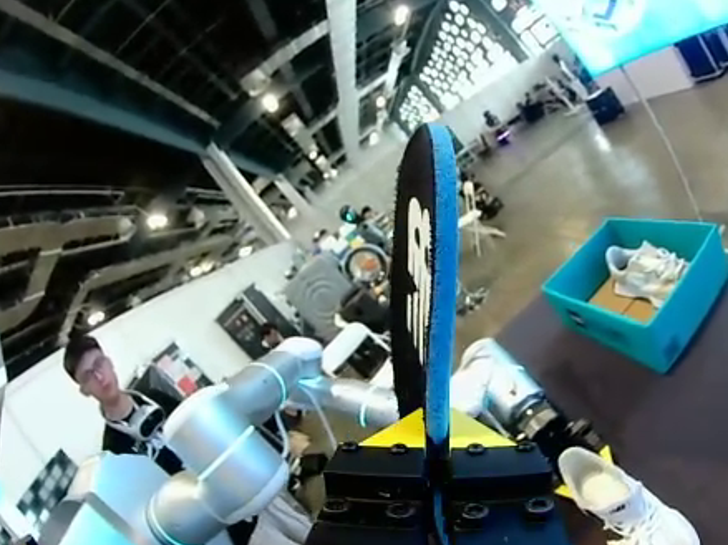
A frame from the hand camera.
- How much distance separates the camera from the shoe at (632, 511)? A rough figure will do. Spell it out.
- Twenty-five centimetres
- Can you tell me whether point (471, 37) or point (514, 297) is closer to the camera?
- Point (514, 297)
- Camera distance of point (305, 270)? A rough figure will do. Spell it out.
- Three hundred thirty-nine centimetres
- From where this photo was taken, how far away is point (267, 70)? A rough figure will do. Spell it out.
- Five hundred two centimetres
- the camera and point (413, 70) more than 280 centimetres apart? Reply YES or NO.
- YES
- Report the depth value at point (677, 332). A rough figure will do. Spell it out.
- Forty-four centimetres
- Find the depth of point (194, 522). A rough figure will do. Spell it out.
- Thirty-seven centimetres
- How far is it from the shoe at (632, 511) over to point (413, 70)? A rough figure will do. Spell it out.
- Eight hundred twenty-three centimetres
